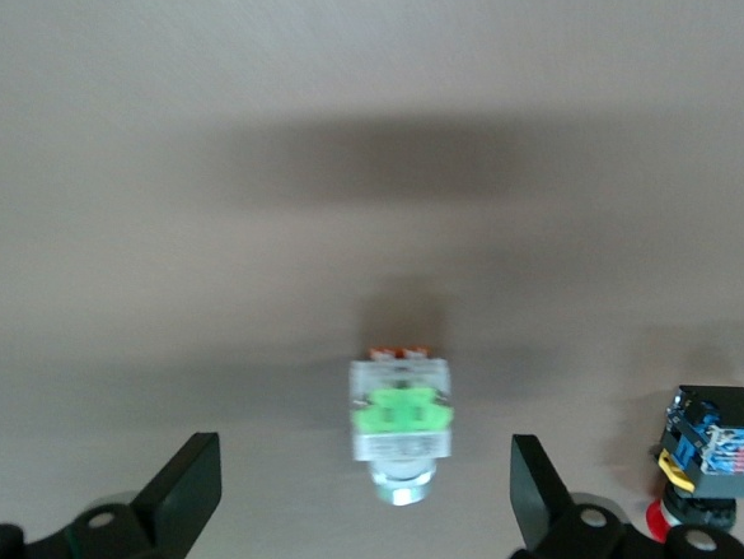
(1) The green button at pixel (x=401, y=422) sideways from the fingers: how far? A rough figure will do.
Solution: Right: 0.01 metres
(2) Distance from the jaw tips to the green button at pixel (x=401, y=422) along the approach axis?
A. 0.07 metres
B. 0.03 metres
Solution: B
